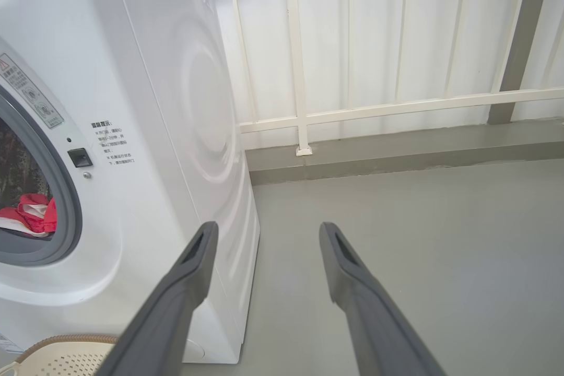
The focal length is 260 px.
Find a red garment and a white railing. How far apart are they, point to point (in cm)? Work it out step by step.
Red garment: pixel (32, 218), depth ~ 44.7 cm
White railing: pixel (268, 124), depth ~ 102.5 cm
Difference across the image ~ 53.8 cm
Depth difference = 102.5 - 44.7 = 57.8 cm
Straight-line distance = sqrt(difference across the image**2 + depth difference**2) = sqrt(53.8**2 + 57.8**2) = 79.0 cm
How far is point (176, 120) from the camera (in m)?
0.32
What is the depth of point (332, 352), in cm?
48.2
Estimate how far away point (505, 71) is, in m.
0.90
